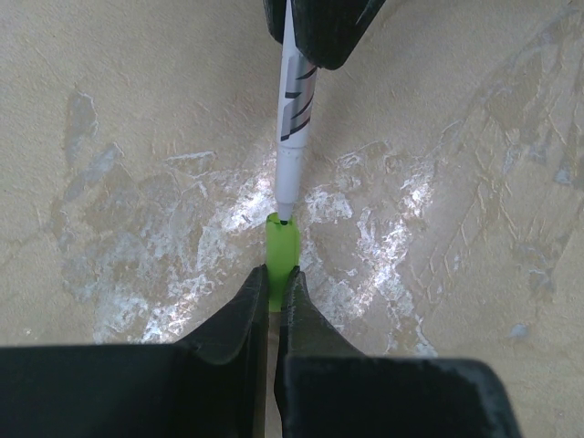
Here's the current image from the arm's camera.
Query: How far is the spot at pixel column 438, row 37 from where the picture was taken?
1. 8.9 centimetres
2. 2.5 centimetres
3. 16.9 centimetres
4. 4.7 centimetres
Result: 3
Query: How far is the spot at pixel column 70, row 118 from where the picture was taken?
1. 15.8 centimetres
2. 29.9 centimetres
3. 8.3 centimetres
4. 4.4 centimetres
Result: 1
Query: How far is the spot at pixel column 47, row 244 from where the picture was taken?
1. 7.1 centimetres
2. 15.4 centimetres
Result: 2
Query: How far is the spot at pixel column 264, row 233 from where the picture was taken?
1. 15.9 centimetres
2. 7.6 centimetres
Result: 1
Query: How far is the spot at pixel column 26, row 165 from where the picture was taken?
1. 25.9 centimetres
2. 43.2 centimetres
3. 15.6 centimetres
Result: 3
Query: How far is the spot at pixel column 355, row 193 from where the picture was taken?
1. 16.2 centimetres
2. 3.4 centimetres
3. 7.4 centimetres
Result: 1
